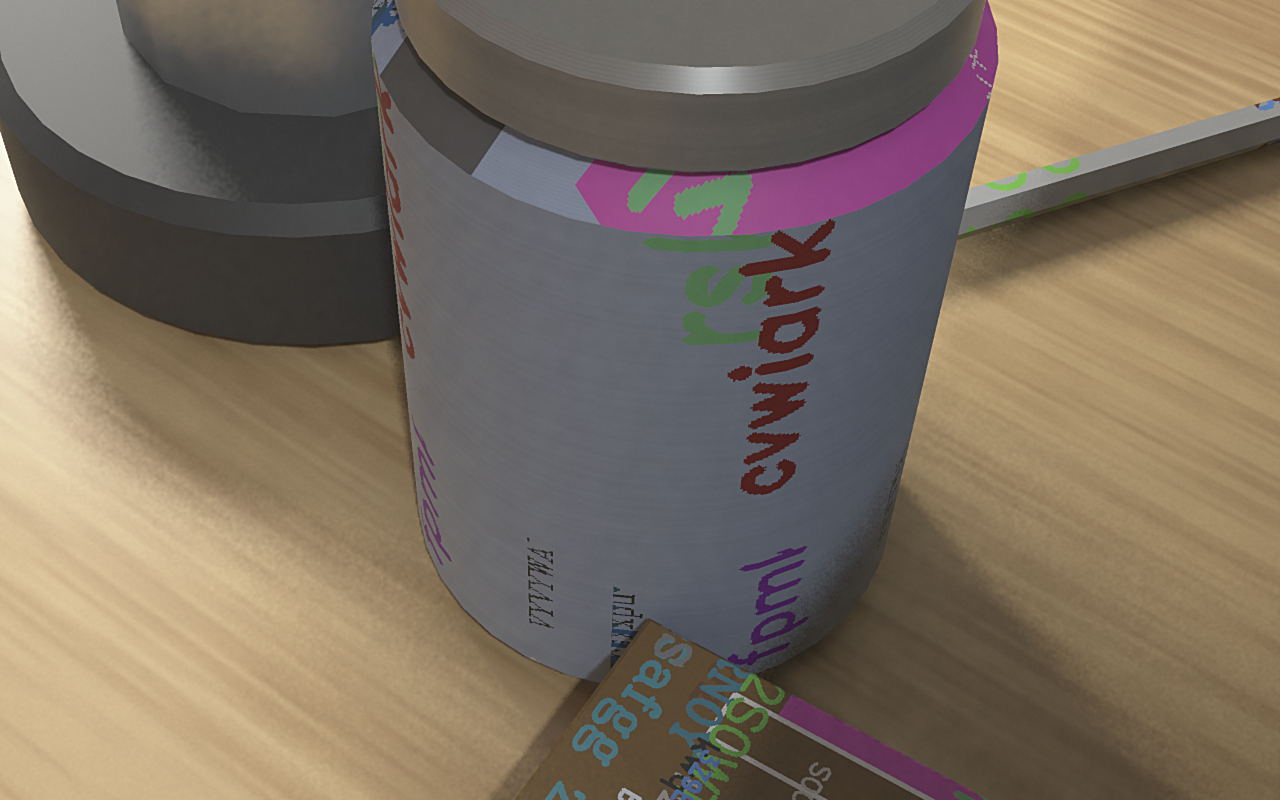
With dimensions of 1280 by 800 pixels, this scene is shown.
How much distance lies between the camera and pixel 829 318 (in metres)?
0.219

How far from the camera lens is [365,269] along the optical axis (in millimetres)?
311

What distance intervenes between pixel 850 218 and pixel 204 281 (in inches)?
5.80

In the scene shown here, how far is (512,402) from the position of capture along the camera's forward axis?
0.768 feet

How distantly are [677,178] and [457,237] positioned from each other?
0.032 meters

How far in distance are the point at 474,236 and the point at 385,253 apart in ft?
0.321

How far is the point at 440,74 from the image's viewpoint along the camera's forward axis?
207mm

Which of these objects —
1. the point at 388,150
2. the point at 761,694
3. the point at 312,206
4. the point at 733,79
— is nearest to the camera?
the point at 733,79

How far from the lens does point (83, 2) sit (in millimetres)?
336

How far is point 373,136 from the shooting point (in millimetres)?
315

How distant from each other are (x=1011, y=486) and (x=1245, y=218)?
9.0cm

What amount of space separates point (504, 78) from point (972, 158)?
0.207 ft

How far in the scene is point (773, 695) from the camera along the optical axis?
25.0 centimetres

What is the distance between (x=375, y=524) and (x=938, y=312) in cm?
10.8

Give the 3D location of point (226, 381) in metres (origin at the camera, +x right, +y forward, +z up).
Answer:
(-0.075, 0.323, 0.003)

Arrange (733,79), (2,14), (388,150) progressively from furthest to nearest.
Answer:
(2,14), (388,150), (733,79)

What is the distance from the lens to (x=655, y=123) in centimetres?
19.4

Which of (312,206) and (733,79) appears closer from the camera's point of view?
(733,79)

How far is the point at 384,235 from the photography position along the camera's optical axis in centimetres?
30.7

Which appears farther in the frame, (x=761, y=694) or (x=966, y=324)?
(x=966, y=324)

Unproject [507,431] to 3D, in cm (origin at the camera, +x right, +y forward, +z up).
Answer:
(-1.8, 24.0, -0.4)

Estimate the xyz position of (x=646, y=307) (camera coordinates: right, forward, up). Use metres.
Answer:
(0.001, 0.212, 0.011)

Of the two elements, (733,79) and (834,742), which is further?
(834,742)
